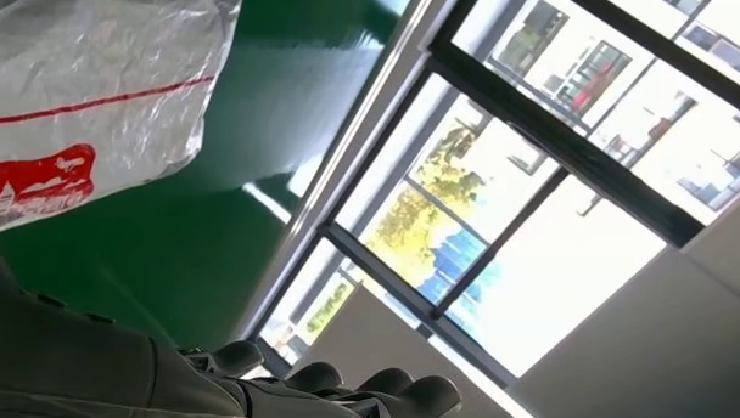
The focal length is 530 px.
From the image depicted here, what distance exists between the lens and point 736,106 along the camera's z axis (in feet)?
6.642

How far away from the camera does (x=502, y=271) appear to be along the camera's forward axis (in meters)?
2.425

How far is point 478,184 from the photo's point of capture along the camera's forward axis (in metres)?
2.420

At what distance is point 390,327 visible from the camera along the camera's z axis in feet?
7.298

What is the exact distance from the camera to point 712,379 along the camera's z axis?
187.7cm

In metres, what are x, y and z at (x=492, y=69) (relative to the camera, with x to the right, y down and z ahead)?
(0.512, -0.590, 2.329)

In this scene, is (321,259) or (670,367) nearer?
(670,367)

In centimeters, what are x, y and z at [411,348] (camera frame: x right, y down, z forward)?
(17.2, 58.5, 219.0)

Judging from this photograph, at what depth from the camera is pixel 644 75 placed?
212.7 centimetres

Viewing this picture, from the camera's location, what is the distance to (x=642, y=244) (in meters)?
2.196

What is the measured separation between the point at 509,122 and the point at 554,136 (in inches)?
7.48

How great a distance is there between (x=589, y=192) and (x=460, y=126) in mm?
607

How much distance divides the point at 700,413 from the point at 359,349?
1.263 meters

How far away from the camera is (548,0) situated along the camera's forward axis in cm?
222.4

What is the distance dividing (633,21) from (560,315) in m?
1.212

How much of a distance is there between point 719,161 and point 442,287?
46.84 inches

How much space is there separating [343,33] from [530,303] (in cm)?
207.4

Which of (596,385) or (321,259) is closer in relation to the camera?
(596,385)

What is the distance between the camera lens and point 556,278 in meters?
2.343

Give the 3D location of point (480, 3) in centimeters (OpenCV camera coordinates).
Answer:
(46.1, -87.6, 234.1)
